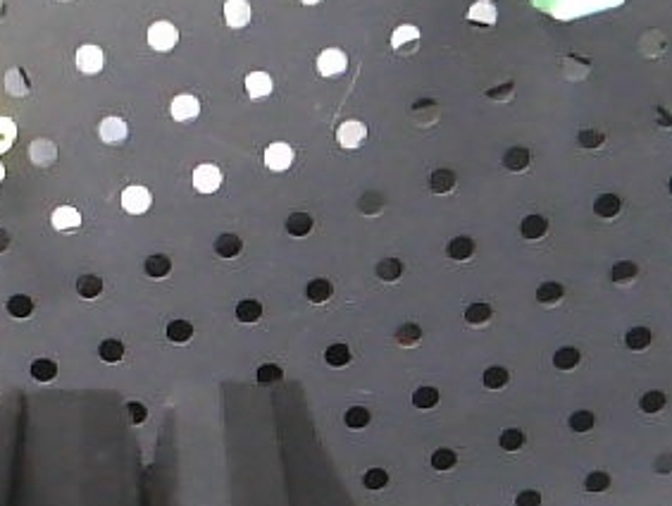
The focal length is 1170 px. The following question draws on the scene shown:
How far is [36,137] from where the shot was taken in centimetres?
23.0

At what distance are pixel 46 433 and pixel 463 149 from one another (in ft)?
0.532

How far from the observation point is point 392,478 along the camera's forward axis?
27.5 centimetres

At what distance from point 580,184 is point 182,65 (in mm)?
87

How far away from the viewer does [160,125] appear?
23.4 centimetres

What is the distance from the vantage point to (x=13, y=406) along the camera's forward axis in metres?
0.104

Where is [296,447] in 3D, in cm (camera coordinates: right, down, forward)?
(-0.3, 1.6, 10.0)

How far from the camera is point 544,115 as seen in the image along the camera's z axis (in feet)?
0.821

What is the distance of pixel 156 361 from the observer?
251 millimetres

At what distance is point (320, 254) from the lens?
25.0 centimetres

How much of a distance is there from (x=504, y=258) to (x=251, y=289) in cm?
5.4

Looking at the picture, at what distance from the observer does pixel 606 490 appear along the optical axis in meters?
0.283

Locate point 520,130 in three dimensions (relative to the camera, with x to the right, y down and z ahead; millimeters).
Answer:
(38, -26, 251)

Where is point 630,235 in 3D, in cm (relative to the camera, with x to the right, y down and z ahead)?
(6.1, -0.4, 26.3)

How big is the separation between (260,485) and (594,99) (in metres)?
0.175

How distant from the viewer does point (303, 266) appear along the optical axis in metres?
0.250

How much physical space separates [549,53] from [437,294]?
2.18 inches

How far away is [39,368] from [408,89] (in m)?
0.099
